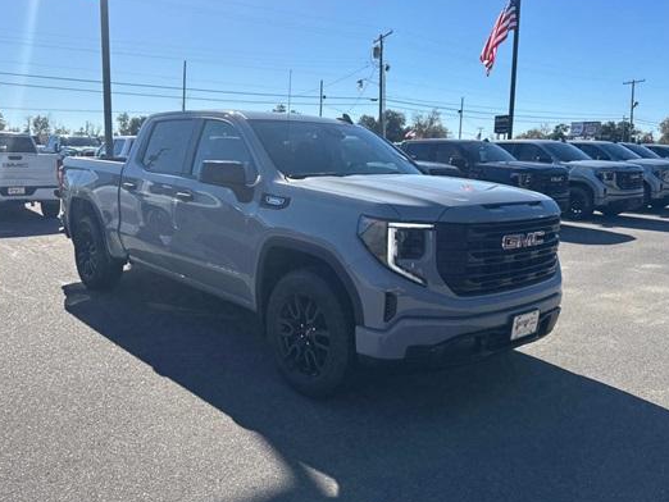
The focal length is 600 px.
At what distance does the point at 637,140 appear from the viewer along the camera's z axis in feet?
230

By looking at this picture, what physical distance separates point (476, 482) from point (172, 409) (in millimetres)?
1905

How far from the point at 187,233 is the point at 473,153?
9110 mm

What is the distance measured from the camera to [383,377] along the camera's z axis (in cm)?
435

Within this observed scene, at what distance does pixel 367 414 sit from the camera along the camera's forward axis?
3.82m

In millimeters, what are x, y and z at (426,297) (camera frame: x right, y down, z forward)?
(531, 270, 3466)

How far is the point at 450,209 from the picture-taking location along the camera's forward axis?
3522mm

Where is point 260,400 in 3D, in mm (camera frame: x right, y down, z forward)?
(-489, 989, 3994)

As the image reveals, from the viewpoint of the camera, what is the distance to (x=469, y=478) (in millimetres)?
3138

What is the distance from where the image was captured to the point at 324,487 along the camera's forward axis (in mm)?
3026

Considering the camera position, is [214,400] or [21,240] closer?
[214,400]

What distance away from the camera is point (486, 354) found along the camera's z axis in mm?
3663

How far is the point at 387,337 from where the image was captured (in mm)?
3437

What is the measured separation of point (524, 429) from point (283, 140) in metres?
2.72

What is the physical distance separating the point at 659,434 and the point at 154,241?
423cm

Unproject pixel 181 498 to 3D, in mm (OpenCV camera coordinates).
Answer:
(-730, 1181, 2887)

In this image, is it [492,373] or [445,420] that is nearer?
[445,420]

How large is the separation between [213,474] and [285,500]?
17.1 inches

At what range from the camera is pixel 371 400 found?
4024 millimetres

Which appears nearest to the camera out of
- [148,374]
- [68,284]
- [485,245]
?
[485,245]

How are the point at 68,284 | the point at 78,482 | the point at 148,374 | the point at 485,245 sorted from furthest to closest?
the point at 68,284 → the point at 148,374 → the point at 485,245 → the point at 78,482

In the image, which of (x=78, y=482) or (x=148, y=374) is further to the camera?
(x=148, y=374)

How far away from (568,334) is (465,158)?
25.9ft
